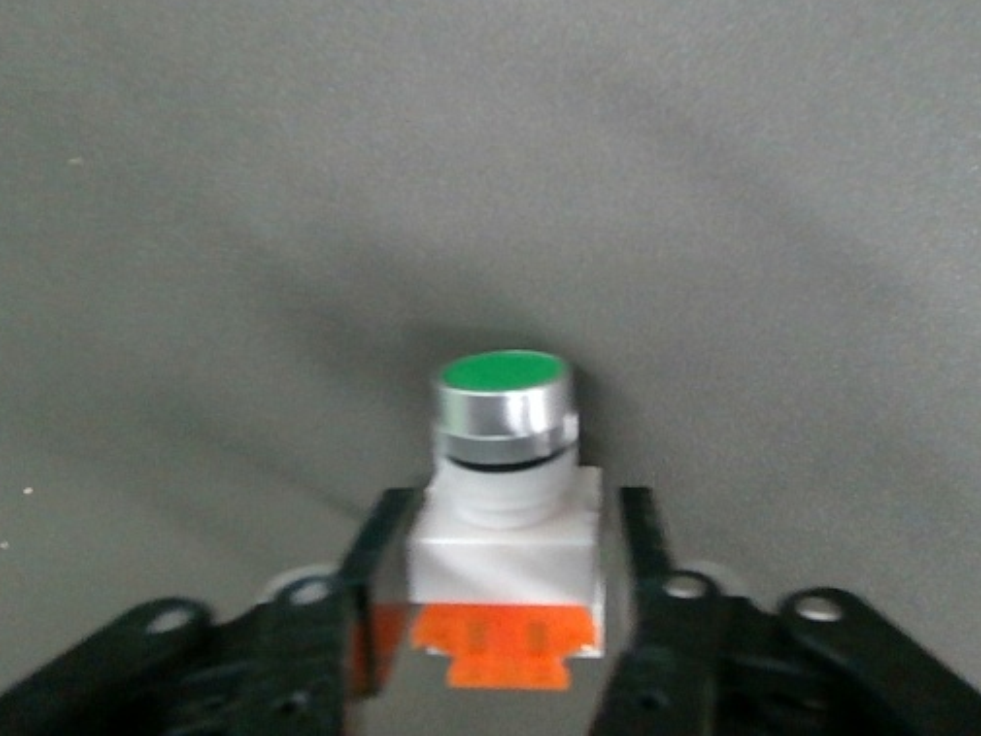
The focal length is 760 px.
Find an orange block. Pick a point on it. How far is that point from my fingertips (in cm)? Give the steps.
Where the fingertips would meet: pixel (520, 562), depth ≈ 16.4 cm
Orange block: pixel (504, 647), depth ≈ 14.5 cm
Ahead = object depth - fingertip depth = 14.5 - 16.4 = -1.9 cm
Right of the fingertips ≈ -0.2 cm
Down from the fingertips ≈ 0.9 cm
Total distance = √(ahead² + right² + down²) = √((-1.9)² + (-0.2)² + 0.9²) = 2.1 cm
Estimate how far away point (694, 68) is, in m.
0.145
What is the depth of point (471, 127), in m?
0.150
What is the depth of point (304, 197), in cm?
15.6
